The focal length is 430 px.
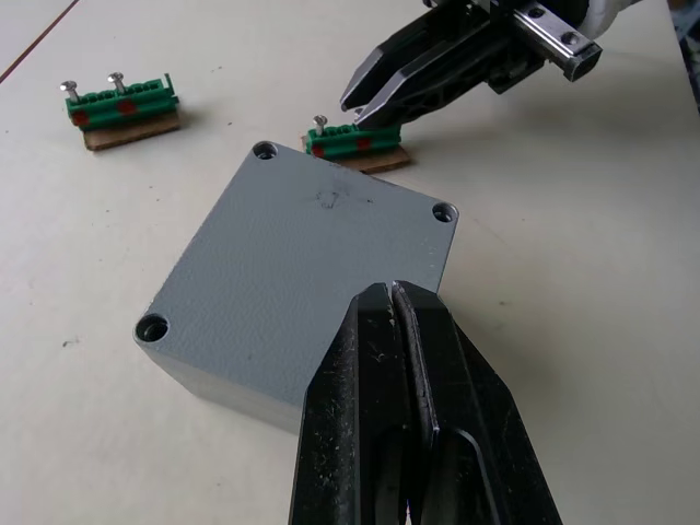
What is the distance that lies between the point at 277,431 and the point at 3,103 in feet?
0.702

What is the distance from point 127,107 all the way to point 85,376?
4.94 inches

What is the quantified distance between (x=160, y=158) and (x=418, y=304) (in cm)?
17.7

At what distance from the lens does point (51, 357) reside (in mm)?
158

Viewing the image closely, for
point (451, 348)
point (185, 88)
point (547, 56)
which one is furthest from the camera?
point (185, 88)

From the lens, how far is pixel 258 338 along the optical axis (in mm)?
111

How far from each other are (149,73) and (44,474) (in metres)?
0.199

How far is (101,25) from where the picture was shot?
25.1cm

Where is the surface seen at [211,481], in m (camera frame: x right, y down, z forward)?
(-0.047, 0.074, 0.143)

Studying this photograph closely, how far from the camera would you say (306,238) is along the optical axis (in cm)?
12.9

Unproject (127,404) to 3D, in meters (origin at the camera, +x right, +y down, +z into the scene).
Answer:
(-0.080, 0.051, 0.153)

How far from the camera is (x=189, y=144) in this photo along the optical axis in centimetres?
21.4

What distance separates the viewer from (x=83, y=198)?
0.633ft

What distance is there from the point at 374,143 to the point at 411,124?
1.47 inches

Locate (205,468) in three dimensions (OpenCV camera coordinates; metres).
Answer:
(-0.050, 0.071, 0.145)

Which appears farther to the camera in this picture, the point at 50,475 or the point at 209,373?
the point at 50,475

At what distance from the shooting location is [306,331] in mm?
113

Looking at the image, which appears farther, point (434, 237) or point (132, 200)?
point (132, 200)

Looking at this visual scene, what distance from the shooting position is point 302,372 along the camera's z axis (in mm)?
107

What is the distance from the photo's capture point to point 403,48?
0.198 m

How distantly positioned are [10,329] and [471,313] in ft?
0.598

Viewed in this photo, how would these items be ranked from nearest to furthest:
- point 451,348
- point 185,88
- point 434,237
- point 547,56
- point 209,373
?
point 451,348 < point 209,373 < point 434,237 < point 547,56 < point 185,88

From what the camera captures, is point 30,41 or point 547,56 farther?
point 30,41
